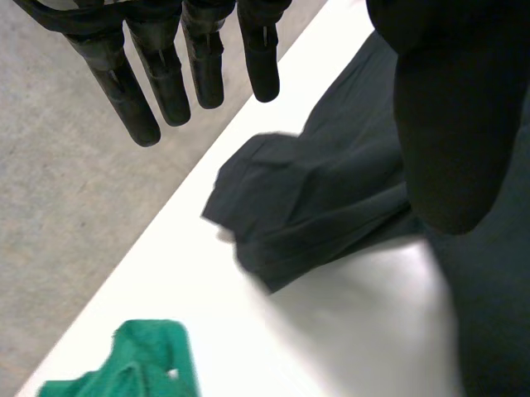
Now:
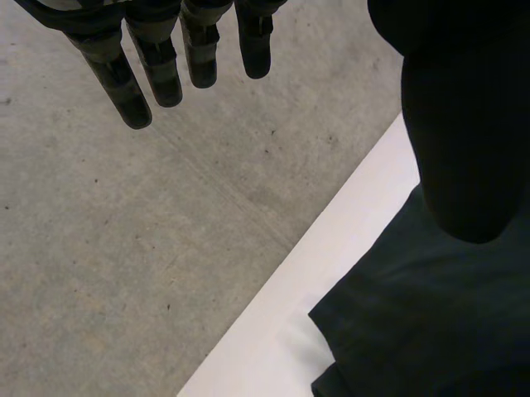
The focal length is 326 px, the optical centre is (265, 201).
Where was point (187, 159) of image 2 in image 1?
[88, 93]
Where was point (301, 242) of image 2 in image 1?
[196, 168]
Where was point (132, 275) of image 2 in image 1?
[45, 199]
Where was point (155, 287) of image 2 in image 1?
[68, 209]
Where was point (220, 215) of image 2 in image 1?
[124, 145]
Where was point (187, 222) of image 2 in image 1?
[93, 152]
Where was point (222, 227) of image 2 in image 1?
[126, 156]
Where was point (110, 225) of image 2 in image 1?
[16, 155]
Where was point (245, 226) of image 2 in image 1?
[147, 155]
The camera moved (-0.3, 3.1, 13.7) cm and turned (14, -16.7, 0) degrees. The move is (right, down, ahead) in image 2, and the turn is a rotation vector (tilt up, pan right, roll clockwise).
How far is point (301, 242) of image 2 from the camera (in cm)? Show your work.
Match in image 1: (196, 168)
Lens distortion: small
Without the rotation = (196, 168) rotated by (-14, 16.7, 0) degrees = (292, 249)
Parallax in x = 292 - 301 = -9 px, too small to triangulate
Estimated depth ≈ 56.9 cm
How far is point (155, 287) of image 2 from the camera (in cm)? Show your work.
Match in image 1: (68, 209)
Lens distortion: small
Without the rotation = (68, 209) rotated by (-14, 16.7, 0) degrees = (177, 285)
Parallax in x = 177 - 155 = 22 px
Pixels from centre = 177 - 265 = -88 px
Depth = (focal length × move right - pixels from centre × move ahead) / parallax = (326 × (-0.3) - (-88) × 13.7) / 22 = (-97.8 - (-1205.6)) / 22 = 1107.8 / 22 = 50.4 cm
